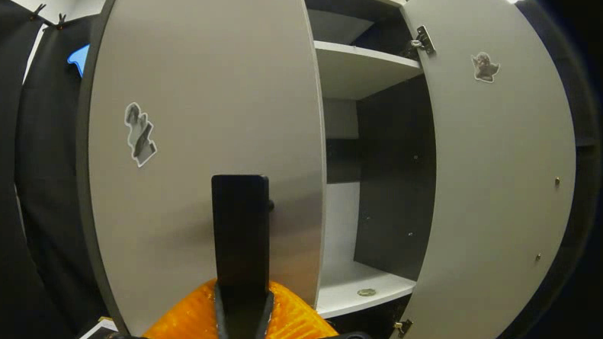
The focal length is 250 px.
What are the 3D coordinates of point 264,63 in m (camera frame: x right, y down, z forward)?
(-0.028, -0.106, 0.195)

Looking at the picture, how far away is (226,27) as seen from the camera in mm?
188

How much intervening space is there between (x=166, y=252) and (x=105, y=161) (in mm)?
113

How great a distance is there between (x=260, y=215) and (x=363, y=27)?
0.51 metres

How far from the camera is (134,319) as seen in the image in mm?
171

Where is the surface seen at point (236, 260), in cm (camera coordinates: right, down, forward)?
(-3.3, 5.7, 12.2)

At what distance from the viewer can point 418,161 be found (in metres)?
0.40

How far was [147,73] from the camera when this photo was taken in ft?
0.57

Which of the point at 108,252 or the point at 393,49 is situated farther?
the point at 393,49

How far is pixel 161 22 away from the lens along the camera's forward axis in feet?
0.57

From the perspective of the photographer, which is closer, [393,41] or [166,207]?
[166,207]

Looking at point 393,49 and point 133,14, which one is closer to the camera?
point 133,14

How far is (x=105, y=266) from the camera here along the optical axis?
164mm

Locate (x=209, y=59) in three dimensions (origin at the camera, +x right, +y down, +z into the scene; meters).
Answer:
(-0.077, -0.114, 0.187)

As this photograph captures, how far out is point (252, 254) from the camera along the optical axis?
12.3 centimetres

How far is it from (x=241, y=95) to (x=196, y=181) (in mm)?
92

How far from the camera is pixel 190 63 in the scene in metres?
0.18

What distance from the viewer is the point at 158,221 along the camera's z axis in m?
0.18

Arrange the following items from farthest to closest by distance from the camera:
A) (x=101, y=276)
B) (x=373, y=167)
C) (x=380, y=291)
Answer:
(x=373, y=167) → (x=380, y=291) → (x=101, y=276)

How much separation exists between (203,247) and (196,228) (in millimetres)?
22

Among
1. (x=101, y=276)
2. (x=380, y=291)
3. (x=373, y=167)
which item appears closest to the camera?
(x=101, y=276)

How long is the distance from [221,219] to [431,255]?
35.2 cm

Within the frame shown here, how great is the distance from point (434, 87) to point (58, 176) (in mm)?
942
